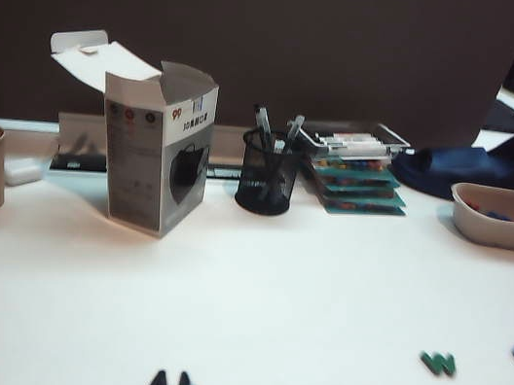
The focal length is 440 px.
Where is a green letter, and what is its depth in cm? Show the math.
Position in the image: (438, 364)
Edge pixels: (424, 363), (455, 365)
Span in pixels = √((455 - 424)² + (365 - 363)²) = 31 px
Actual span ≈ 3.0 cm
Distance from the camera = focal length · actual span / span in pixels = 440 · 3.0 / 31 = 42.6 cm
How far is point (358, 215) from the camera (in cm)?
66.7
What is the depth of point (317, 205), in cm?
67.5
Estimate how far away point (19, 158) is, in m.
0.683
